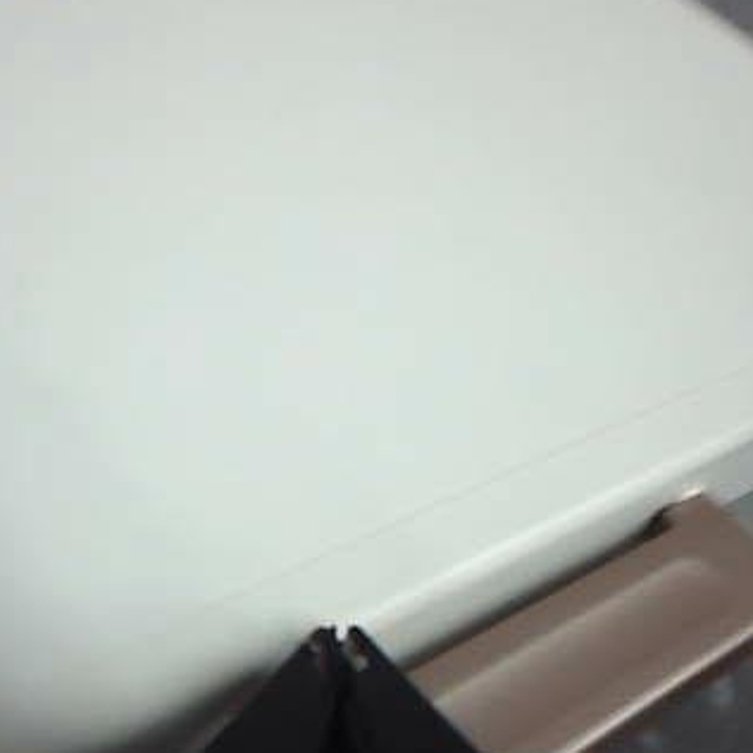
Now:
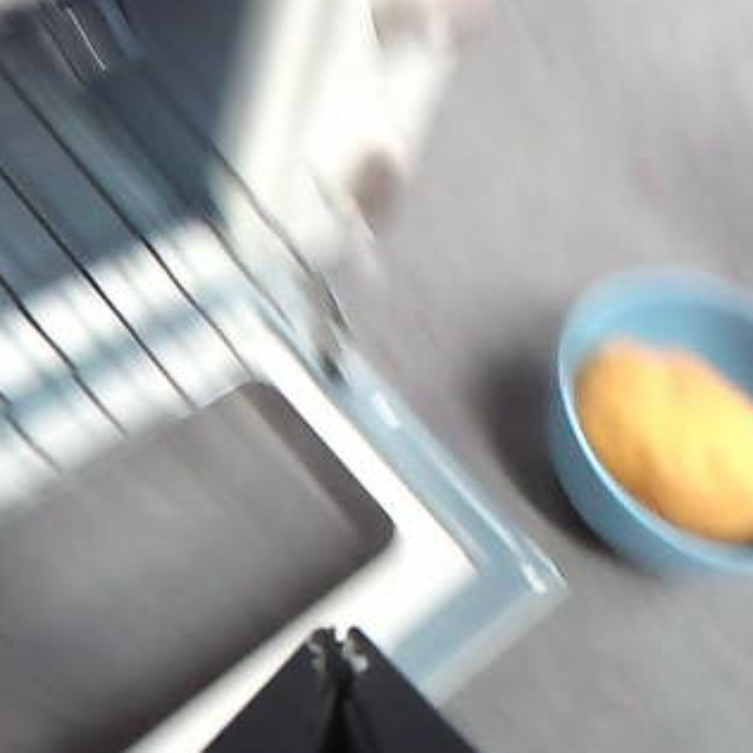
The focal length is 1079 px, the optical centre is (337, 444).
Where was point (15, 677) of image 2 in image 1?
out of view
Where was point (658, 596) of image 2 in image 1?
out of view
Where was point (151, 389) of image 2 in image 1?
out of view
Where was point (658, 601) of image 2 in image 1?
out of view
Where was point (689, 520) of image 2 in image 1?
out of view
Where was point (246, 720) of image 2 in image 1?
on the gripper
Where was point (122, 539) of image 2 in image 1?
out of view
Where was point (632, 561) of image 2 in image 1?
out of view
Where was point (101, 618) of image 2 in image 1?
out of view
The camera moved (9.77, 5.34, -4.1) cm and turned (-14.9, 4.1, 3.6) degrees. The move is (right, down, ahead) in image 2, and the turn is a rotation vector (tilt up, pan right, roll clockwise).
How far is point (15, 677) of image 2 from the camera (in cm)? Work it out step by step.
Same point in image 1: out of view, so can't triangulate
Depth: about 35.6 cm
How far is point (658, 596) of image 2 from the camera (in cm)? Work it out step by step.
Same point in image 1: out of view, so can't triangulate
Depth: about 43.0 cm
